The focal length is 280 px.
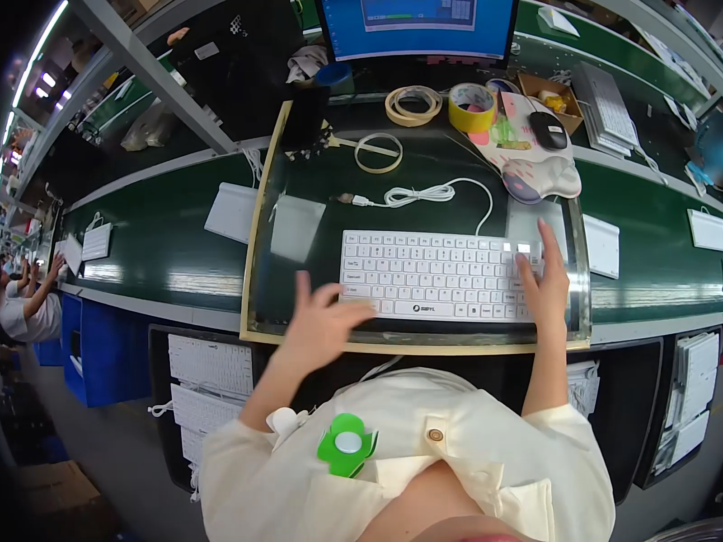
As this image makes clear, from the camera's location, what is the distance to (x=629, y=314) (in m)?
0.40

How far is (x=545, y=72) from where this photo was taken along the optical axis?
527 millimetres

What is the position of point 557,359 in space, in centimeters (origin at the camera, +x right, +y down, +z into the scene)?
(26.6, 12.3, 30.0)

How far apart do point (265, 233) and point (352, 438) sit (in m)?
0.38

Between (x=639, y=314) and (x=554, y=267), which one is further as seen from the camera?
(x=639, y=314)

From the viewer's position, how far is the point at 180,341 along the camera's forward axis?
2.004 ft

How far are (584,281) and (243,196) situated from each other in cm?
71.9

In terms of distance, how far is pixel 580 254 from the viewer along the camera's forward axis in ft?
1.21

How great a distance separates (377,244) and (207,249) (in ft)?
4.88

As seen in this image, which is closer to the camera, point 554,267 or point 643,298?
point 554,267

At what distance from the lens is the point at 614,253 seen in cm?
43.1

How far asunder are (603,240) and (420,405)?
542mm

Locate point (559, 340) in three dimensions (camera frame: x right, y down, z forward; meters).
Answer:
(0.267, 0.095, 0.302)

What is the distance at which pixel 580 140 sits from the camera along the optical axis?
501mm

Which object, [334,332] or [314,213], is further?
[314,213]

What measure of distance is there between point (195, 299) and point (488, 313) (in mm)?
625

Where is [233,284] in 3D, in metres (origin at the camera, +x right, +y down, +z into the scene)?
(-0.283, 0.027, 0.568)

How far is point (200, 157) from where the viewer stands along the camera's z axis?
67.2 cm

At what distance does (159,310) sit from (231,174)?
1.40 metres

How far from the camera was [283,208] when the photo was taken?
51.8 cm

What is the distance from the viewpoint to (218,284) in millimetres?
578
